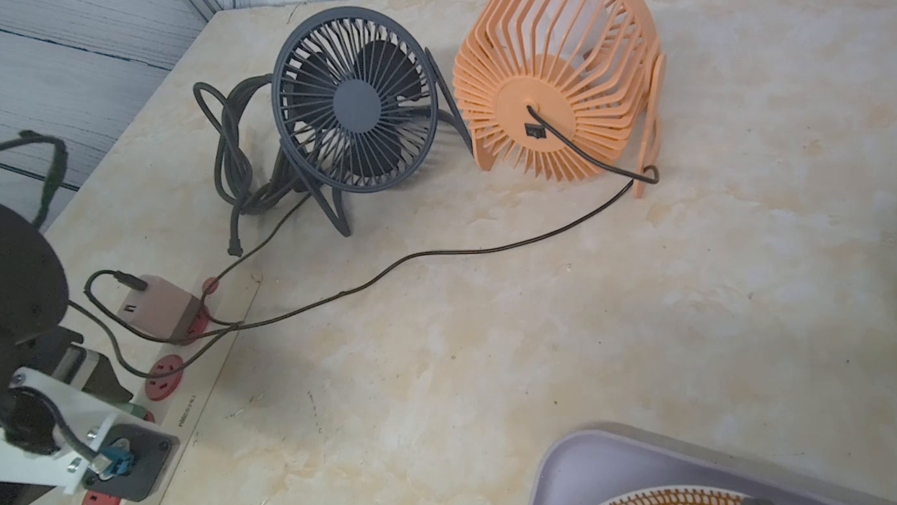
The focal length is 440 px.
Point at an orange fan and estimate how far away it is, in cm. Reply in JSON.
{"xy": [562, 54], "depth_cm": 28.9}
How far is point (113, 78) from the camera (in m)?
0.637
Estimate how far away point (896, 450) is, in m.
0.223
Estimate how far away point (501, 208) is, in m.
0.363
